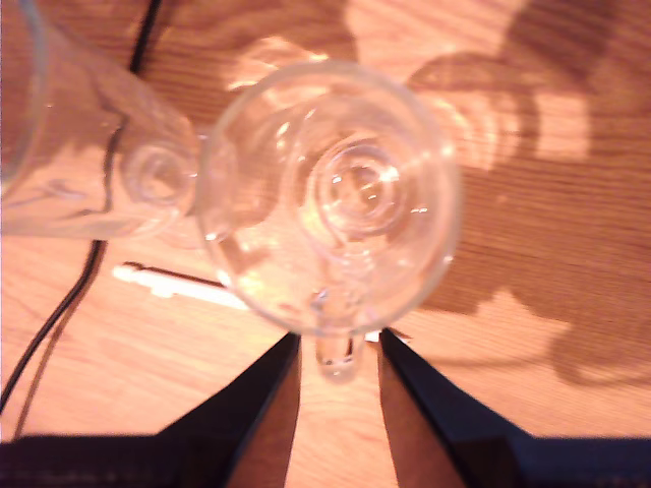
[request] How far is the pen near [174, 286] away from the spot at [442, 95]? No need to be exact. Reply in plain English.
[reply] Roughly 0.16 m.
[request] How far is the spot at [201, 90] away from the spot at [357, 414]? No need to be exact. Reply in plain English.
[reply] Roughly 0.18 m.
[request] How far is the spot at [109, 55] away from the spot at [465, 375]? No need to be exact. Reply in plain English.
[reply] Roughly 0.23 m.
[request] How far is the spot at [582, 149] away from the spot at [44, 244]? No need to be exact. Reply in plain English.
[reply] Roughly 0.27 m.
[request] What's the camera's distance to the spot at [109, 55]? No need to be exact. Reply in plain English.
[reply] The camera is 0.23 m from the spot at [109, 55].
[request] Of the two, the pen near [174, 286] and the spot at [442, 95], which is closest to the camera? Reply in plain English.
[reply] Should be the spot at [442, 95].
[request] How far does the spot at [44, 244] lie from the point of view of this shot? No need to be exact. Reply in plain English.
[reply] Its depth is about 0.25 m.
